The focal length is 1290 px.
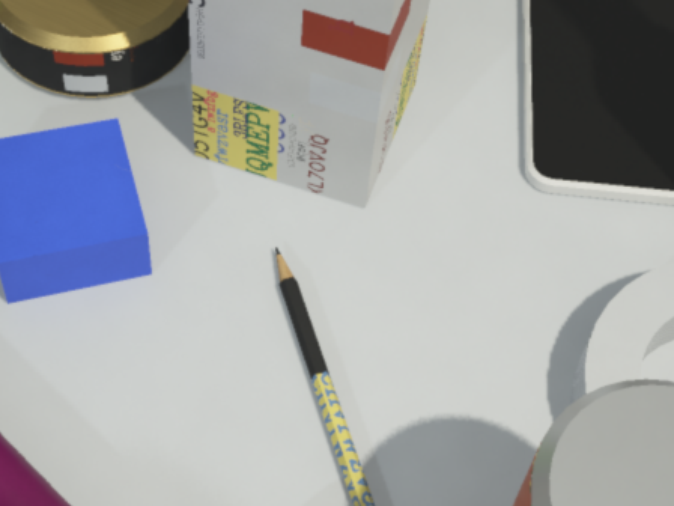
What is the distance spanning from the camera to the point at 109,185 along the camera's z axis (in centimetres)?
48.1

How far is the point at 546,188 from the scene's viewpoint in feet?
1.718

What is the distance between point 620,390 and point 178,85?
0.265 metres

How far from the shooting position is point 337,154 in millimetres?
494

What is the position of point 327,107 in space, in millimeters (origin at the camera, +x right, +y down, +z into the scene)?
(-4, -53, 474)

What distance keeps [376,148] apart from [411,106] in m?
0.061

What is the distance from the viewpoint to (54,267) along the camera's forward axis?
47.1cm

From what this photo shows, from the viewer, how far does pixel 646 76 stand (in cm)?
55.6

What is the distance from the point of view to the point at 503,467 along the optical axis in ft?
1.498

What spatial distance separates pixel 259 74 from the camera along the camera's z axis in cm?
47.2

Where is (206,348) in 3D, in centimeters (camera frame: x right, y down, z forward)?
(-4.8, 3.5, 47.6)

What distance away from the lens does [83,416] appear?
1.502 ft

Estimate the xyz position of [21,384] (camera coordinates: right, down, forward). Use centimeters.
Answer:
(-11.1, 4.7, 46.3)

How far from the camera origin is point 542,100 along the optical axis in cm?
54.4
